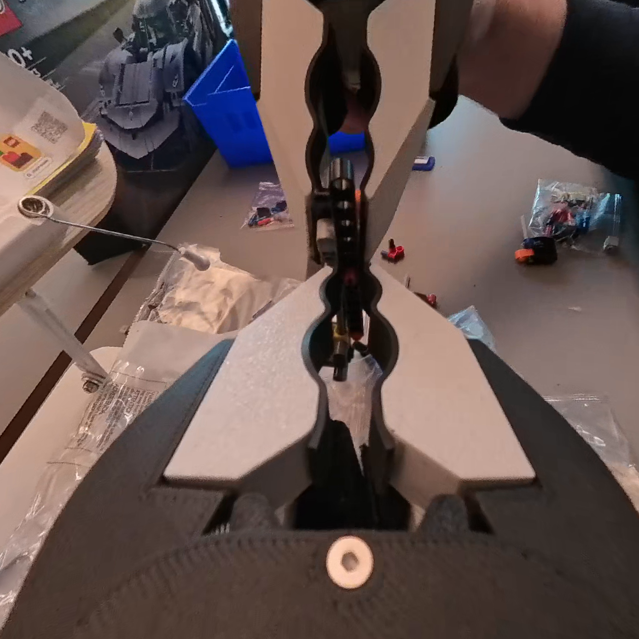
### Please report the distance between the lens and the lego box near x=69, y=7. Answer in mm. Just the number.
368

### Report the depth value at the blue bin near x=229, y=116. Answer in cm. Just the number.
46.9

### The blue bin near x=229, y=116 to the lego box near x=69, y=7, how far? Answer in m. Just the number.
0.168

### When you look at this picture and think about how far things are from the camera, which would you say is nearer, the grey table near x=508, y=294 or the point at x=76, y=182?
point at x=76, y=182

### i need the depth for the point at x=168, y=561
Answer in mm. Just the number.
53

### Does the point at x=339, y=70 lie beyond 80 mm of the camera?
yes

